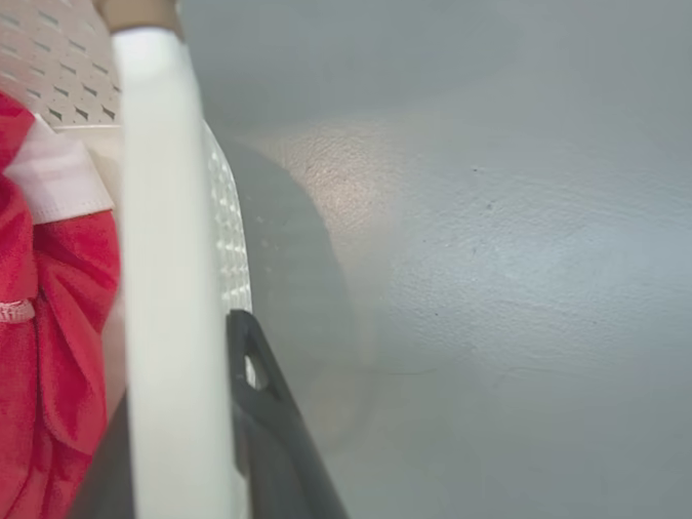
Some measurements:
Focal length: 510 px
hey which is further back, the point at x=80, y=317 or the point at x=399, y=15 Between the point at x=80, y=317 and the point at x=399, y=15, the object deeper in the scene is the point at x=399, y=15.
How far apart are the point at x=451, y=21 and the point at x=470, y=6 in real space, point to point? Answer in centimeters. The distance of the point at x=451, y=21 from the point at x=470, y=6 is about 0.8 centimetres.
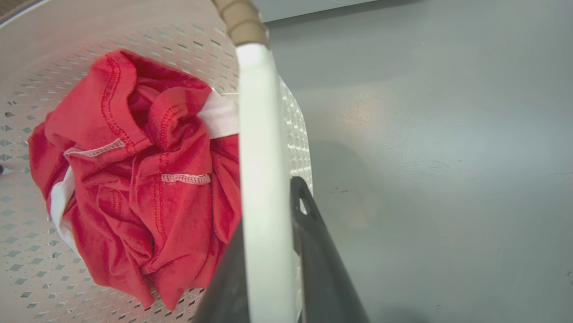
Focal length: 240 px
How far apart are the point at x=174, y=160 and the point at x=379, y=129 in real space, point to point? Answer in centimeters. The distance of the point at x=174, y=160 from the point at x=379, y=129 is about 26.0 centimetres.
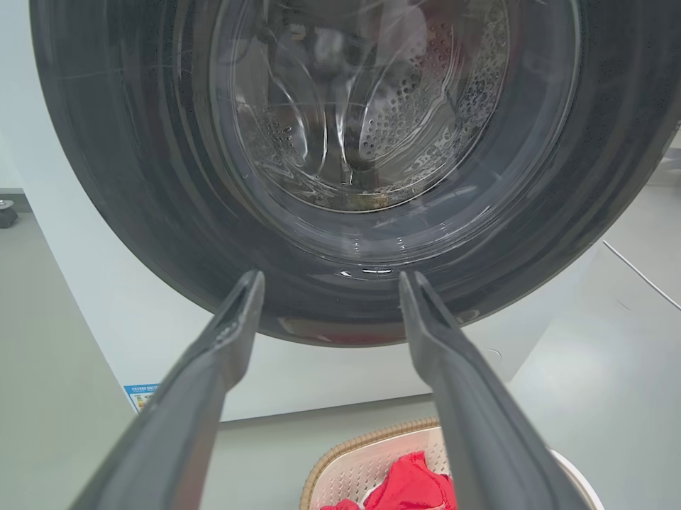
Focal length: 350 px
How far apart are the point at x=642, y=102 and the point at x=569, y=102 in real space, point to point? Answer in centimeters. The distance of the point at x=642, y=102 from the point at x=569, y=102 is about 5.8 centimetres.
